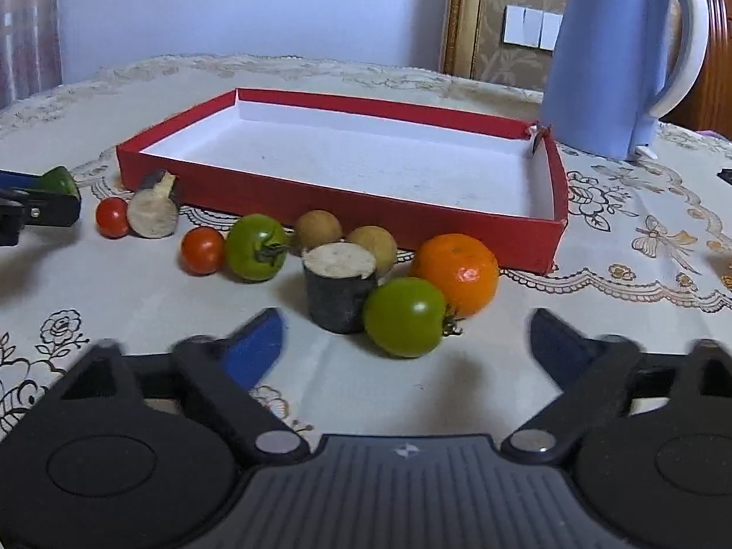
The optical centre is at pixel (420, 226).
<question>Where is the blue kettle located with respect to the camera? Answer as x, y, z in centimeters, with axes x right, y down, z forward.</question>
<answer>(22.4, -13.9, 42.3)</answer>
